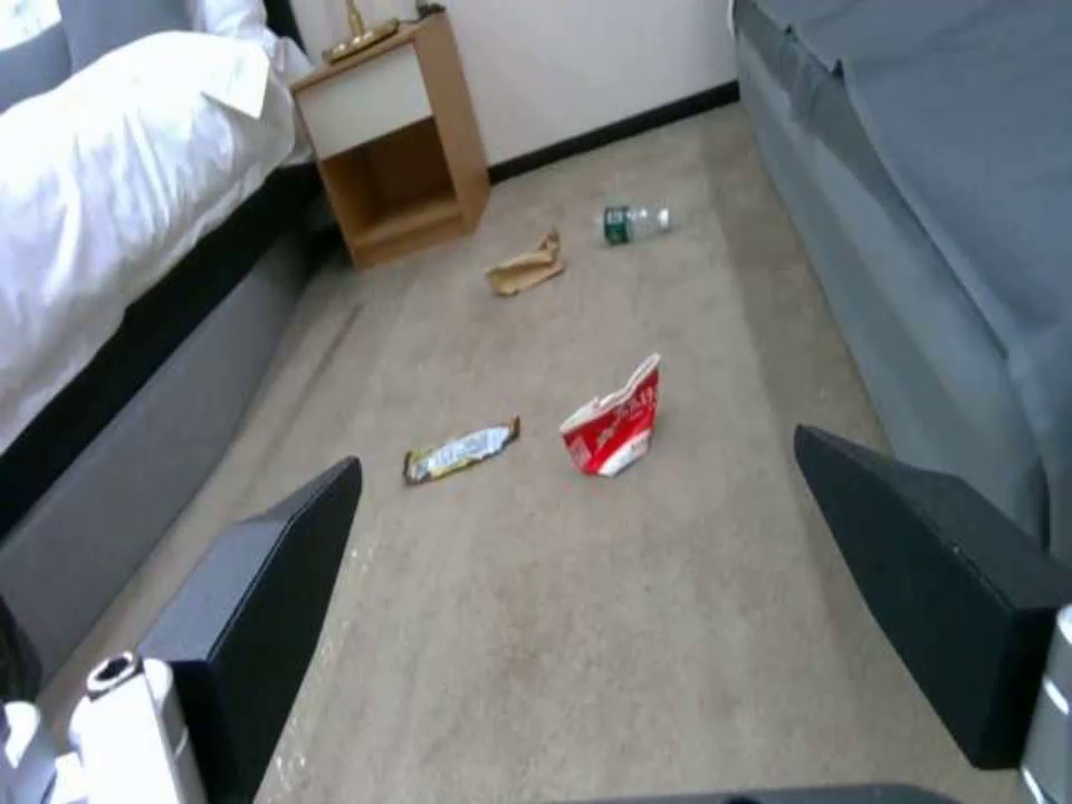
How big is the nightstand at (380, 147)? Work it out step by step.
Physical span ≈ 48.0 cm
Opposite edges: (319, 168), (474, 116)
Span in the image = √((474 - 319)² + (168 - 116)²) = 163 px
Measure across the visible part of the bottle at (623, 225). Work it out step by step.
Physical span ≈ 16.6 cm
Opposite edges: (596, 225), (670, 225)
Span in the image = 670 - 596 = 74 px
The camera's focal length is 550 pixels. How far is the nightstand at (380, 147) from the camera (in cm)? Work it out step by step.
Depth = focal length · physical span / span in the image = 550 · 48.0 / 163 = 162.0 cm
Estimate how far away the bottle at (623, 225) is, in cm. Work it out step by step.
Depth = focal length · physical span / span in the image = 550 · 16.6 / 74 = 123.4 cm
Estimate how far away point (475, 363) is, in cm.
111.7
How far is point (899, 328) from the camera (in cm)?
54.0
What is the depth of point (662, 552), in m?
0.67
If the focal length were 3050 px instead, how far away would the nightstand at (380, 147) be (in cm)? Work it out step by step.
Depth = focal length · physical span / span in the image = 3050 · 48.0 / 163 = 898.2 cm
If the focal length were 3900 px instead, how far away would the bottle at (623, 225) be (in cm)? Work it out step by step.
Depth = focal length · physical span / span in the image = 3900 · 16.6 / 74 = 874.9 cm
